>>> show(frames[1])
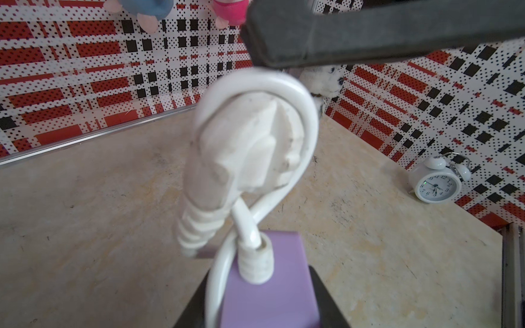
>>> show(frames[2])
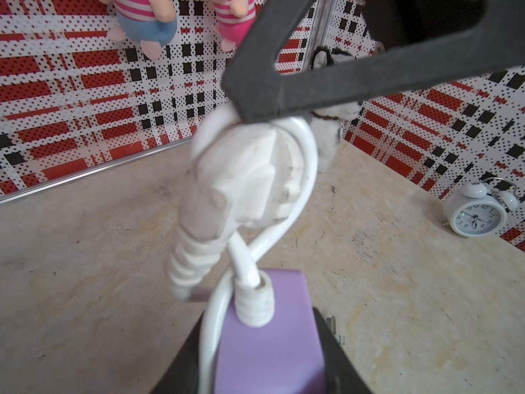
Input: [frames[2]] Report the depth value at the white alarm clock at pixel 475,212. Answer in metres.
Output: 0.43 m
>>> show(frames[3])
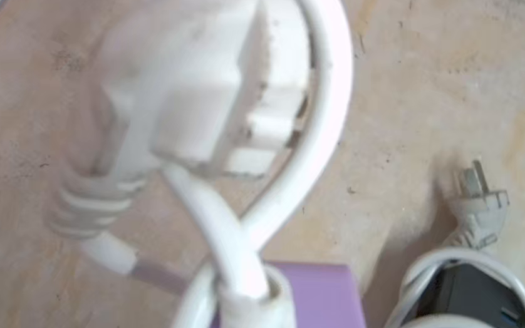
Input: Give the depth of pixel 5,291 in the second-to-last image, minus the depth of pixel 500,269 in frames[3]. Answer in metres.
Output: 0.04 m
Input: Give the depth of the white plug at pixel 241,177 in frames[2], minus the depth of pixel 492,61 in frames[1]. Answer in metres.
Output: -0.37 m
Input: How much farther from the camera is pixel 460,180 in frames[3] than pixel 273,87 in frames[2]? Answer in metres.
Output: 0.23 m
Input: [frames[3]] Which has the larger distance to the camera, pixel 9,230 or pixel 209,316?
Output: pixel 9,230
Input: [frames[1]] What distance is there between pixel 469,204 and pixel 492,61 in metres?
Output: 0.33 m
